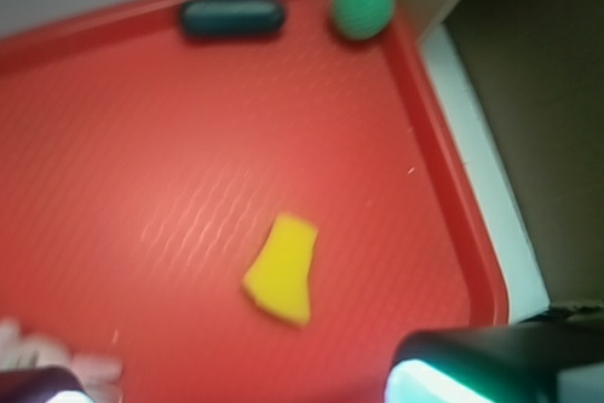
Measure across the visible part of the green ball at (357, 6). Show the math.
Real span ≈ 4.0 cm
Edge pixels: (332, 6), (393, 6)
Apparent span = 393 − 332 = 61 px
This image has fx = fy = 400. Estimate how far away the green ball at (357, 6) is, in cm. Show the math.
Distance = focal length × real span ÷ apparent span = 400 × 4.0 ÷ 61 = 26.2 cm
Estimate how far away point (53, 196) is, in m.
0.249
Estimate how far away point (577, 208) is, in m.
0.229
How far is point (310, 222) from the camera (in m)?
0.256
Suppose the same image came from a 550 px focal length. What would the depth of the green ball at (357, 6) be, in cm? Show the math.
Distance = focal length × real span ÷ apparent span = 550 × 4.0 ÷ 61 = 36.1 cm
